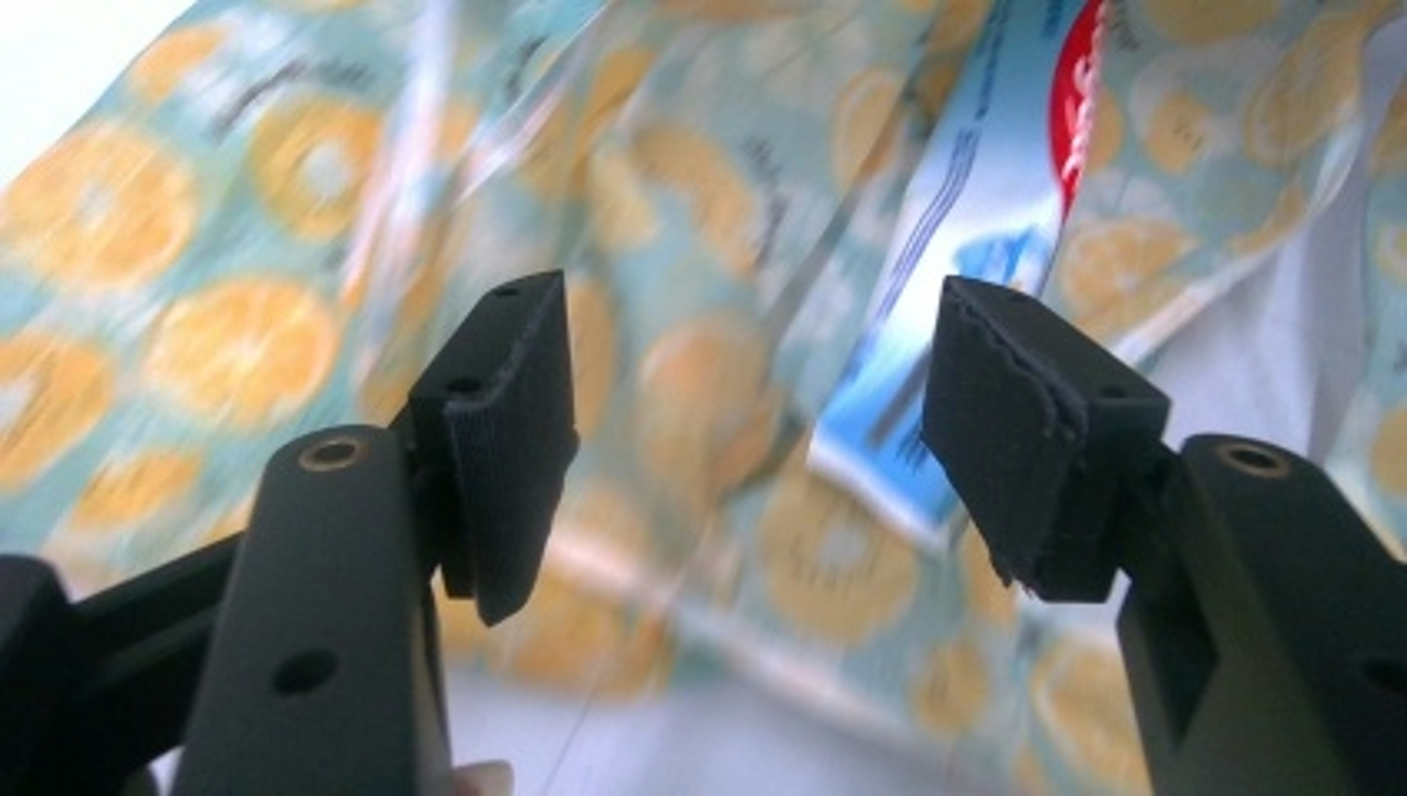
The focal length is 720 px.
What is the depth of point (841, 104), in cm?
24.2
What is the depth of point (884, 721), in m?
0.171
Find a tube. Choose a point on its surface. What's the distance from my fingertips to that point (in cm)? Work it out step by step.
Where the fingertips would meet: pixel (735, 367), depth: about 10.8 cm
Tube: pixel (960, 217), depth: about 20.5 cm
Forward = object depth - fingertip depth = 20.5 - 10.8 = 9.7 cm
Right of the fingertips: about 6.9 cm
Down from the fingertips: about -4.7 cm
Straight-line distance = sqrt(forward^2 + right^2 + down^2) = sqrt(9.7^2 + 6.9^2 + (-4.7)^2) = 12.8 cm
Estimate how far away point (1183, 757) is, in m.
0.065
